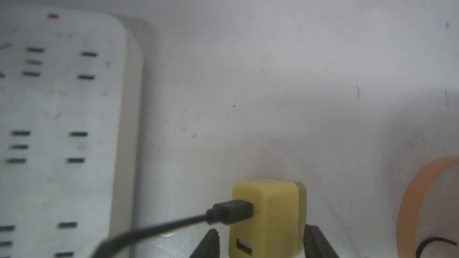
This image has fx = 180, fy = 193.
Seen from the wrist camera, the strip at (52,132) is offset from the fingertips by 102 mm left.
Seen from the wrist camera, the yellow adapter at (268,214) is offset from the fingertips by 9 mm right.
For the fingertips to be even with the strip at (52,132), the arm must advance 18 mm.
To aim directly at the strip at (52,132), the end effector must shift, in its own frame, up.
